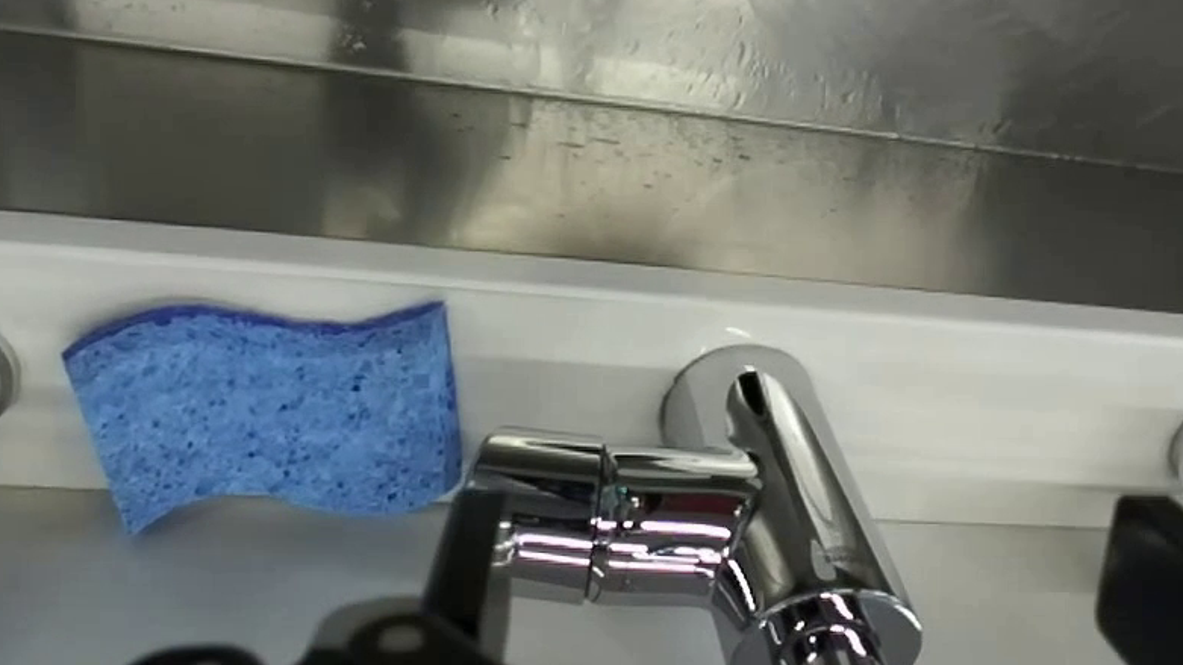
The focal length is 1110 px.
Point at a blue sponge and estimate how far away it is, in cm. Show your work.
Pixel: (238, 400)
Edge pixels: (87, 425), (454, 396)
Span in pixels = sqrt((454 - 87)**2 + (425 - 396)**2) = 368 px
Actual span ~ 10.6 cm
Depth = focal length * actual span / span in pixels = 1110 * 10.6 / 368 = 32.0 cm
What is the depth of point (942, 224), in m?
0.45
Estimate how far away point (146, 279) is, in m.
0.32
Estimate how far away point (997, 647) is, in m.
0.39
